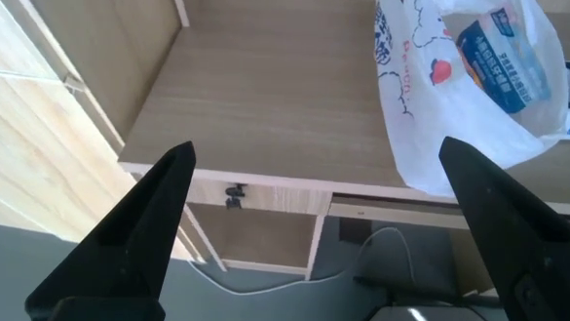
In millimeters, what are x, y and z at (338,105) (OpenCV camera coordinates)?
(88, -89, 529)

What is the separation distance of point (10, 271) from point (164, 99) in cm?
106.1

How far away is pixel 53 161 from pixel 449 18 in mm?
725

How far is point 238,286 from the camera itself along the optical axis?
1042 mm

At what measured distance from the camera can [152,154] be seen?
465 millimetres

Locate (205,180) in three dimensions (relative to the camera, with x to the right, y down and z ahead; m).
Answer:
(-0.121, 0.030, 0.486)

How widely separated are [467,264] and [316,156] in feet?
2.668

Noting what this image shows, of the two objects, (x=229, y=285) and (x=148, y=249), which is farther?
(x=229, y=285)

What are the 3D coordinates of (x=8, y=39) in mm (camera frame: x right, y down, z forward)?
(-302, -132, 350)

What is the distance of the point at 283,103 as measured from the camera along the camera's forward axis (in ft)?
1.735

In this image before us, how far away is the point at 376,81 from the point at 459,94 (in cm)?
24.5

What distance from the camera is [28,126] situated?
49.1 centimetres

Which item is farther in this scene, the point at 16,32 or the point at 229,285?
the point at 229,285

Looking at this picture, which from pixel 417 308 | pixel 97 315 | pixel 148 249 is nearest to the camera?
pixel 97 315

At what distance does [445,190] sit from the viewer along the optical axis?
1.276 feet

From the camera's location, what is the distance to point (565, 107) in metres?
0.363

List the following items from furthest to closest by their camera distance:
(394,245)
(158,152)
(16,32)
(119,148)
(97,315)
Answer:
(394,245)
(119,148)
(158,152)
(16,32)
(97,315)

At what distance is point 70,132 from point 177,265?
71.6 centimetres

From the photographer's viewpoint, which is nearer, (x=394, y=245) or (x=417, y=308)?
(x=417, y=308)

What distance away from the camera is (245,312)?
1.001m

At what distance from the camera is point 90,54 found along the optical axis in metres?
0.422

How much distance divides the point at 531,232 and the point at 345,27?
64.5 cm

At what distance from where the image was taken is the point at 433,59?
357 mm
